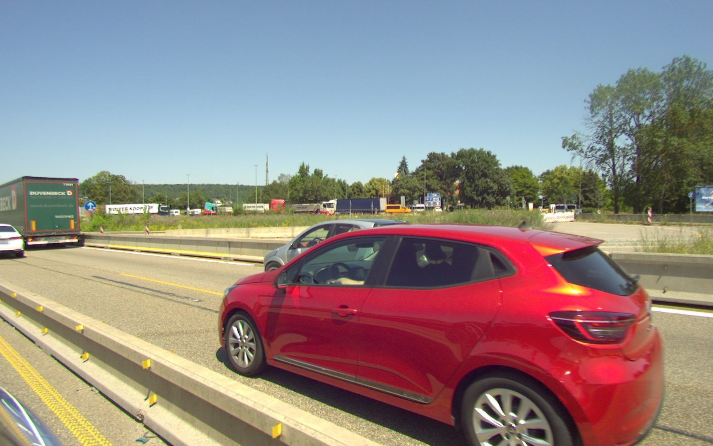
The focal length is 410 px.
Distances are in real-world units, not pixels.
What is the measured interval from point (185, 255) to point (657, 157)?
2312 inches

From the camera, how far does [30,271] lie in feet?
43.8

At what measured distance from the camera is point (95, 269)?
43.8 ft

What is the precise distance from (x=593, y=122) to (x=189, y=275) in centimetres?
5609

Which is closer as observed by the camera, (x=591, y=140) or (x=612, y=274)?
(x=612, y=274)

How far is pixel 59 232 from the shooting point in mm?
22540

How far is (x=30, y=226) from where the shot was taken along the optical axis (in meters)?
21.6

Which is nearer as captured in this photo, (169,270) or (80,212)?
(169,270)

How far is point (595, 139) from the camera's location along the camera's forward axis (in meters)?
56.6

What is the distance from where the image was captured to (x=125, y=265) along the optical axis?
14.4 m

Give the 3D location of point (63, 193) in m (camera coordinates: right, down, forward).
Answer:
(-16.34, -1.60, 22.57)

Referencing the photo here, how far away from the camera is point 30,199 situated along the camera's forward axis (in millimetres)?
21538

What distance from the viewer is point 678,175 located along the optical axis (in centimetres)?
5525

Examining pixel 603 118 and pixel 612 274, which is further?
pixel 603 118

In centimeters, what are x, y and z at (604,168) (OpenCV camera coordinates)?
(3203, -688, 5306)

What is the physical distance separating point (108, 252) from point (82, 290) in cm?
1353

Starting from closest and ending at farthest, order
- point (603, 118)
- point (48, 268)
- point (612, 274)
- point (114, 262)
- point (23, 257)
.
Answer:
1. point (612, 274)
2. point (48, 268)
3. point (114, 262)
4. point (23, 257)
5. point (603, 118)

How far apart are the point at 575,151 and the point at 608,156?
6.10 metres

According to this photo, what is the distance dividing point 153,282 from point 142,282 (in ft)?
0.85

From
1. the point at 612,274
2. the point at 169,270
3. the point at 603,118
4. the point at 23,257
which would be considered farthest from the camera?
the point at 603,118

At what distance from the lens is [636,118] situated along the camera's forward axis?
1998 inches

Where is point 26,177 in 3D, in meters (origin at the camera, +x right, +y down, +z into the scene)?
(-17.48, -2.35, 21.40)

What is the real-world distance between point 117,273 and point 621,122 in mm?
56788
